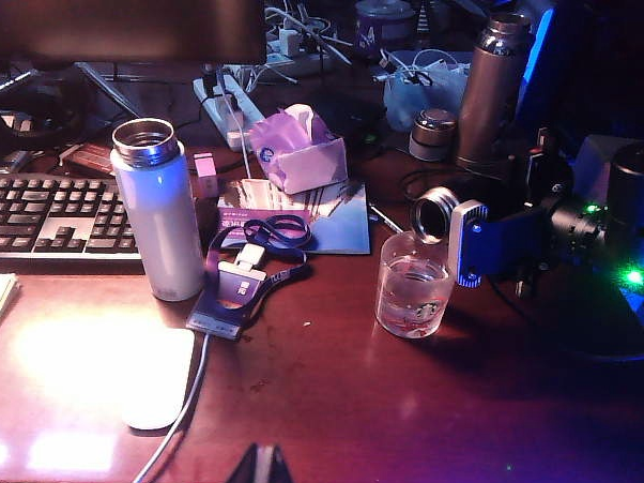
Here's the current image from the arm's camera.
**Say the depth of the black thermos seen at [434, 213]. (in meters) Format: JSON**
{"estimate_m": 0.446}

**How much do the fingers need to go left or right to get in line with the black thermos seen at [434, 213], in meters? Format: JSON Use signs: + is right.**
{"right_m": 0.120}

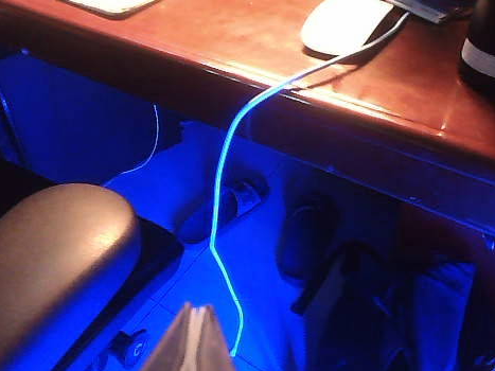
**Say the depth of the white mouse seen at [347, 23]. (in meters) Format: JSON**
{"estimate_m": 0.426}

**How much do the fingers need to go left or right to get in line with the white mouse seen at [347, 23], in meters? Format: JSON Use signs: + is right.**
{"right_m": 0.097}

